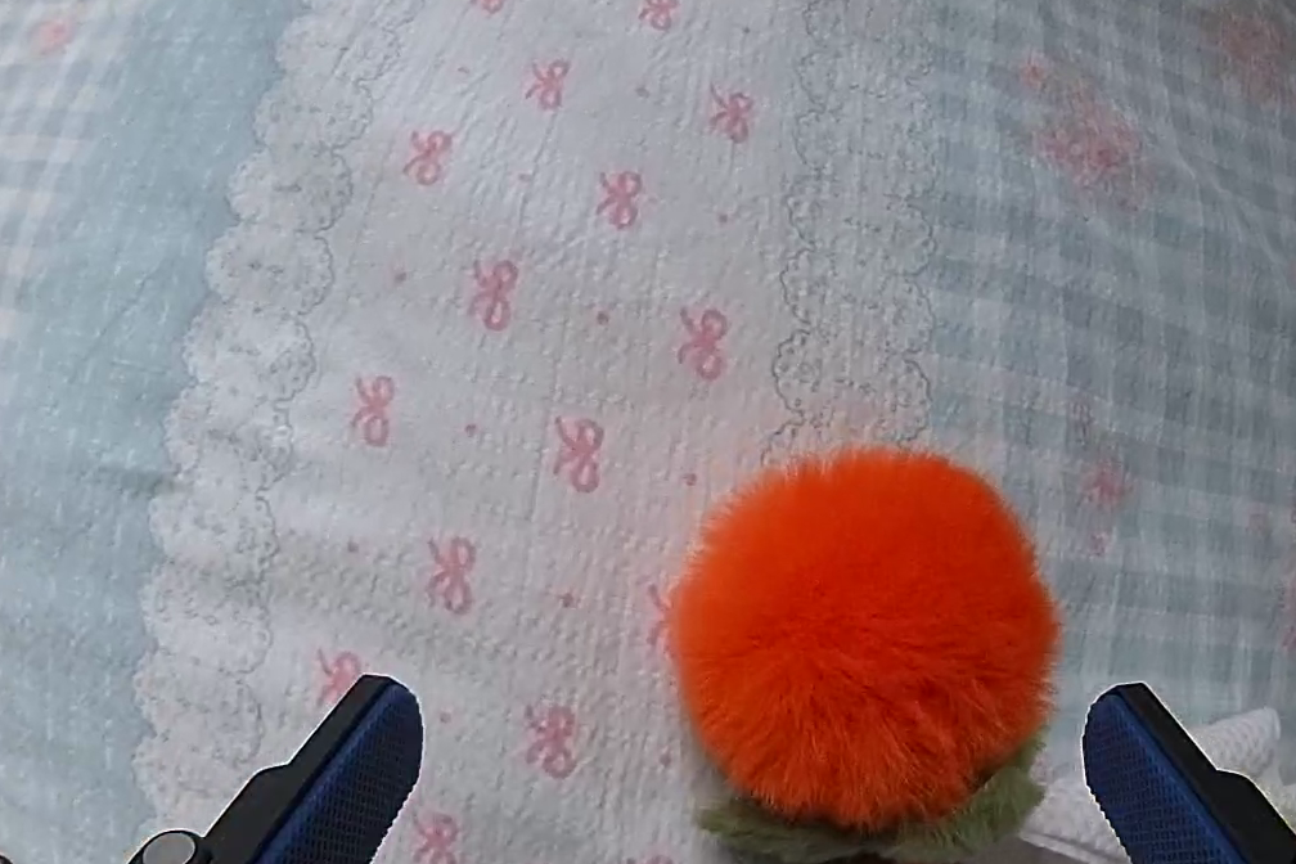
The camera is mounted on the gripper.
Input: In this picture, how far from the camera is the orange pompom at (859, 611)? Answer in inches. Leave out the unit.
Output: 4.7
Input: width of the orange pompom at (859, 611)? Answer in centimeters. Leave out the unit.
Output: 6.5
